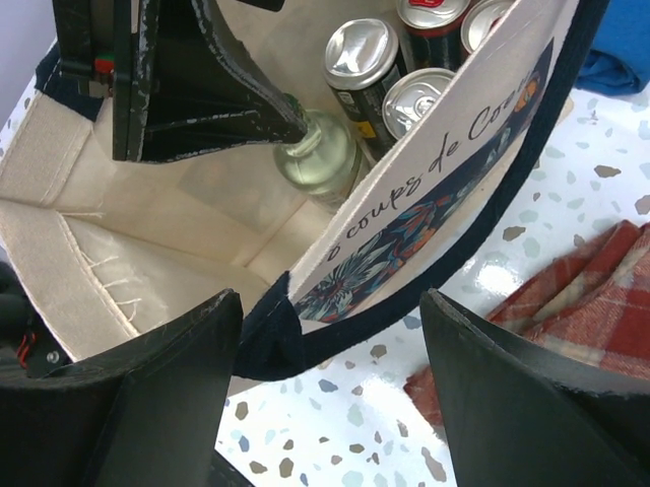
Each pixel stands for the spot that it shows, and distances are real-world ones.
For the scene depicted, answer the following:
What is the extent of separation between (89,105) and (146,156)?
0.087m

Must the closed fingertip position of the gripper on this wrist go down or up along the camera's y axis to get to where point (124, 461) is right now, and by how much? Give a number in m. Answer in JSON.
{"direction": "down", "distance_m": 0.018}

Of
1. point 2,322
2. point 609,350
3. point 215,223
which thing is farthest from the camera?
point 2,322

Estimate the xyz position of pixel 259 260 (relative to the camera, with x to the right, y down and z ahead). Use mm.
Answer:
(-78, 11, 425)

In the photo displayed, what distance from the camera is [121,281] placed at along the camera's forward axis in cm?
21.4

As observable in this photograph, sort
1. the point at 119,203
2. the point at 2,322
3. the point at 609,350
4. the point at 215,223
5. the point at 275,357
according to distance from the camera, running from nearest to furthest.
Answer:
the point at 275,357, the point at 119,203, the point at 609,350, the point at 215,223, the point at 2,322

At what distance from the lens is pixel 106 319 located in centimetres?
19.5

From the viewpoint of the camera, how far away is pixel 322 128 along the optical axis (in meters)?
0.284

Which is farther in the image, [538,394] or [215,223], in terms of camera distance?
[215,223]

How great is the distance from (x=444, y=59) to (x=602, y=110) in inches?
6.62

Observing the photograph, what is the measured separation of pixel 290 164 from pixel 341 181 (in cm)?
4.5

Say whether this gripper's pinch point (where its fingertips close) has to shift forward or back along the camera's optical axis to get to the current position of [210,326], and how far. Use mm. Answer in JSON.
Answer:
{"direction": "back", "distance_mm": 39}

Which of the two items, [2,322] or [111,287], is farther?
[2,322]

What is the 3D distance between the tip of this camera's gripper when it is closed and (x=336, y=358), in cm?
25.5

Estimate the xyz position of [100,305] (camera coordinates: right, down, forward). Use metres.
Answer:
(-0.117, 0.028, 0.198)

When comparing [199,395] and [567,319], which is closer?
[199,395]

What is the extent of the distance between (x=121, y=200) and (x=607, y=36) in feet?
1.304

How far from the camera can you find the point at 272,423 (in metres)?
0.397

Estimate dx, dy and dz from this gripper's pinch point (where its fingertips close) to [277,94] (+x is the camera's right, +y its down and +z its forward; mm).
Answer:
(-22, -84, 21)

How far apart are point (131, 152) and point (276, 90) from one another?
2.54 inches

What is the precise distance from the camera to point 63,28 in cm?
13.4

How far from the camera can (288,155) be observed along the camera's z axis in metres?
0.292

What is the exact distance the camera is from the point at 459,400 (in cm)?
10.2

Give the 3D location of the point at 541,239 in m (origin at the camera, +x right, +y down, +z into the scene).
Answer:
(0.183, -0.009, 0.349)

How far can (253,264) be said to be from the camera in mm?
425

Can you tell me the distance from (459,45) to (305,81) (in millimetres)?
121

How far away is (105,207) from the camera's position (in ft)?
0.814
